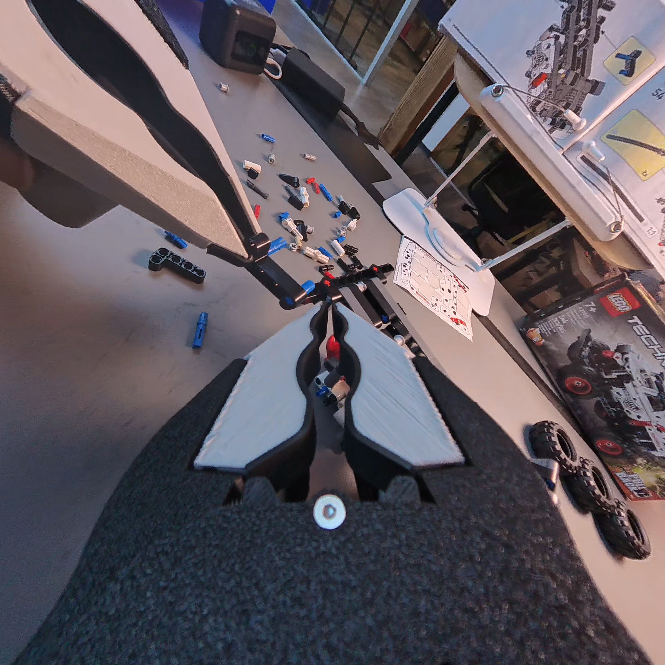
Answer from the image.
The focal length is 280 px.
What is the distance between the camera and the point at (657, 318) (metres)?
0.342

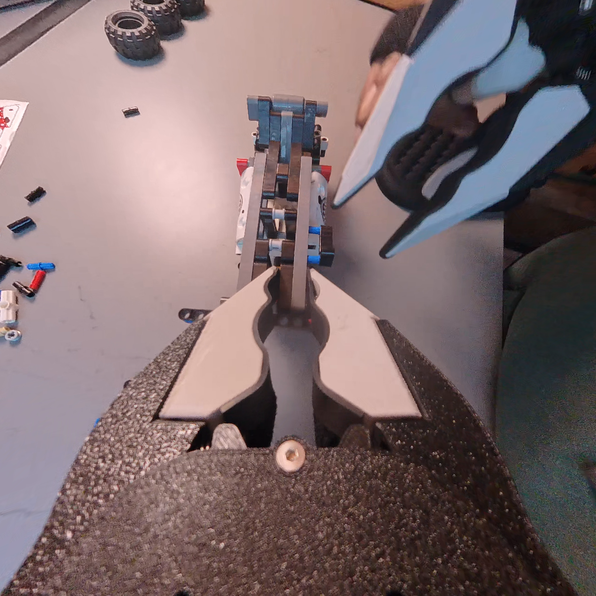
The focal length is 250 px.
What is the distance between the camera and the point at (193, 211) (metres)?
0.239

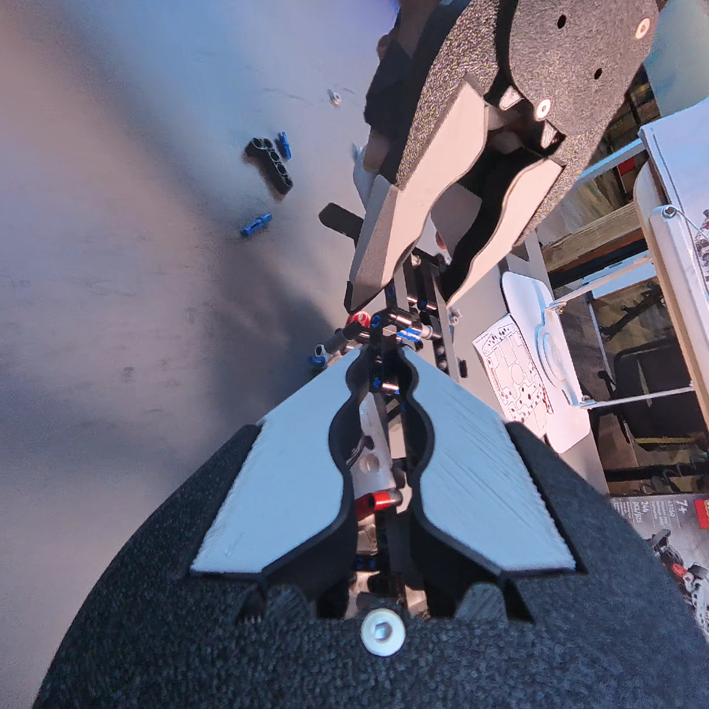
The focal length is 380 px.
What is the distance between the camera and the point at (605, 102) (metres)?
0.158

